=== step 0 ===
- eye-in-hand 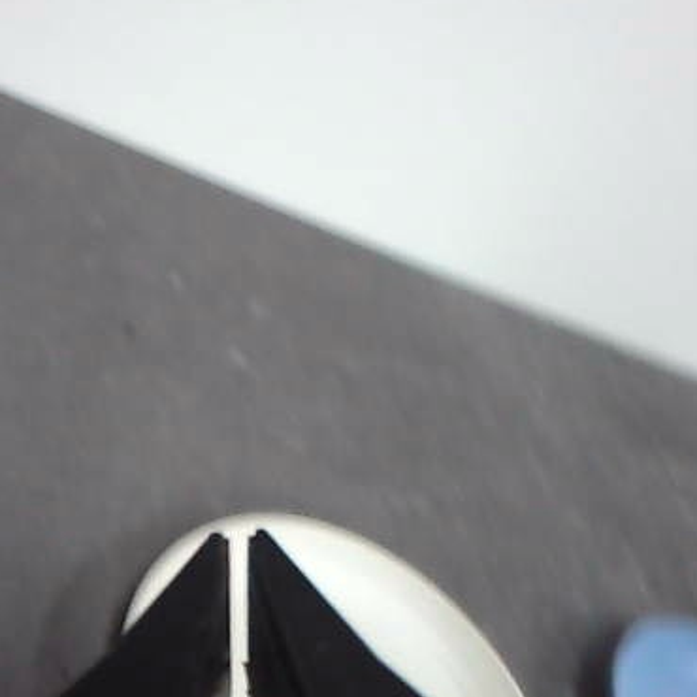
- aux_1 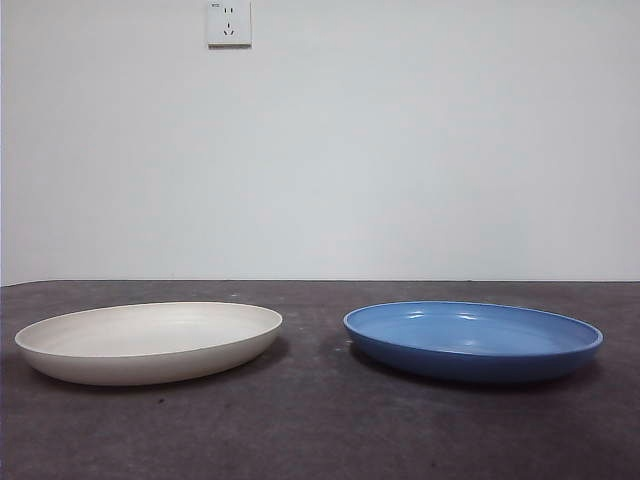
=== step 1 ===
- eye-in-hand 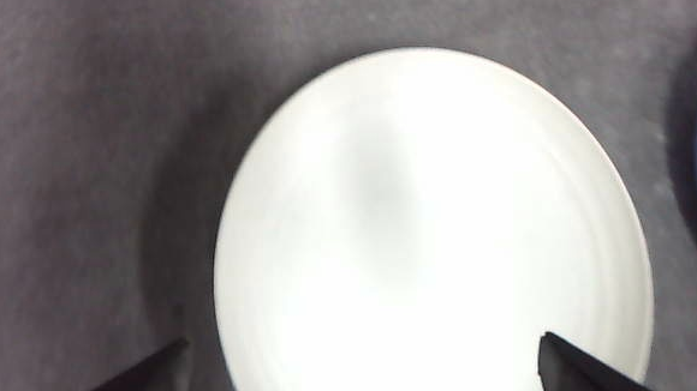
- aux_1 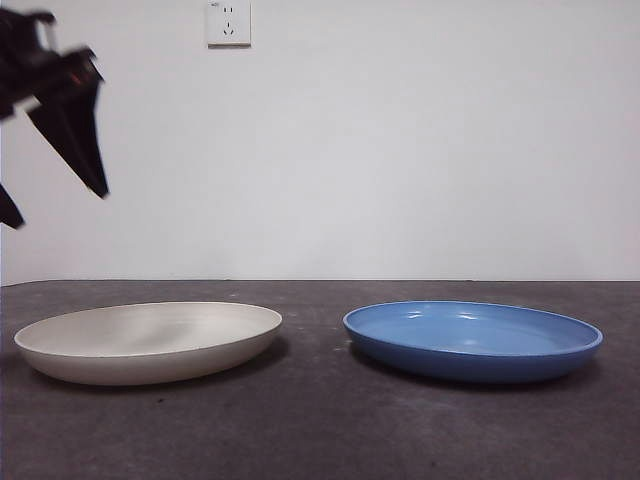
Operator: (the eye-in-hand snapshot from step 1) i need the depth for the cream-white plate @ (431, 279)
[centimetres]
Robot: 26.0 centimeters
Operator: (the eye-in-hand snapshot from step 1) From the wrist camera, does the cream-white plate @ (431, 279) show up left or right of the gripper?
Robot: right
